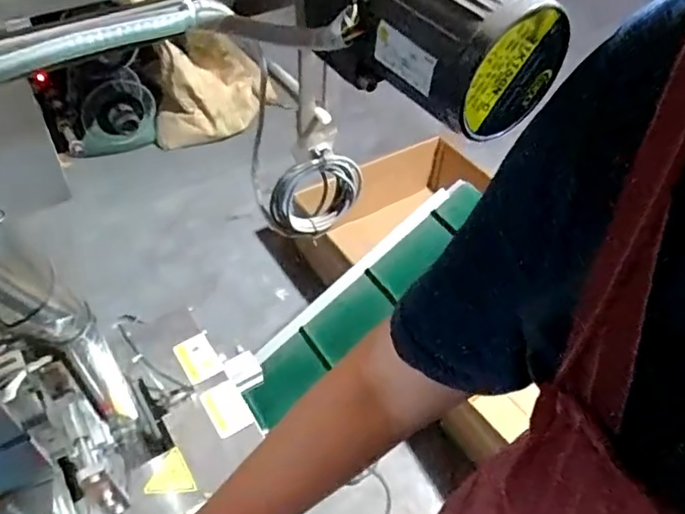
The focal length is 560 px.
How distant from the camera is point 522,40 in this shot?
238mm

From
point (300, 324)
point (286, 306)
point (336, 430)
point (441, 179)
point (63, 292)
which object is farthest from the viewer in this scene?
point (441, 179)

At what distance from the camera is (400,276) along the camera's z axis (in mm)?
1209

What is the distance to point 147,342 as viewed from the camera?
99.4cm

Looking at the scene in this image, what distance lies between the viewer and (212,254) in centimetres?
164.2

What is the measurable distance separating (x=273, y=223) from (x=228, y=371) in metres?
0.559

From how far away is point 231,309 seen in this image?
5.111ft

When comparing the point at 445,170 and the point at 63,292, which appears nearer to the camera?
the point at 63,292

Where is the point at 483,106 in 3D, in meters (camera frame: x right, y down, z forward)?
(0.063, -0.067, 0.252)

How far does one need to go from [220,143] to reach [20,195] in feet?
5.770

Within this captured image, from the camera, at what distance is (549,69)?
264mm

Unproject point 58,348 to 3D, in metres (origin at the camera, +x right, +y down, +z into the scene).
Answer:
(-0.345, 0.111, 0.666)

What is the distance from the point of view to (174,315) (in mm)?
1048

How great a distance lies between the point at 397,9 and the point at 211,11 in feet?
0.392

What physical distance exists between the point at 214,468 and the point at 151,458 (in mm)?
109

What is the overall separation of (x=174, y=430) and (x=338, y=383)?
0.577 meters

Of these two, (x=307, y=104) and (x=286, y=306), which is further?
(x=286, y=306)

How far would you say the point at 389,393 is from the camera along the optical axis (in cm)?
41.6

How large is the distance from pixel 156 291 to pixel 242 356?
29.07 inches

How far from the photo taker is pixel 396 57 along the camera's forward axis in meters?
0.260

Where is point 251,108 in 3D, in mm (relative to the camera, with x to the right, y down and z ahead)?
(-337, -546, 2045)

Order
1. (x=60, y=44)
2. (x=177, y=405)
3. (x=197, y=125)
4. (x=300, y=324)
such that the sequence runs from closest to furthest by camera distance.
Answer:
(x=60, y=44), (x=177, y=405), (x=300, y=324), (x=197, y=125)

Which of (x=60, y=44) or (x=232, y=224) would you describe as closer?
(x=60, y=44)
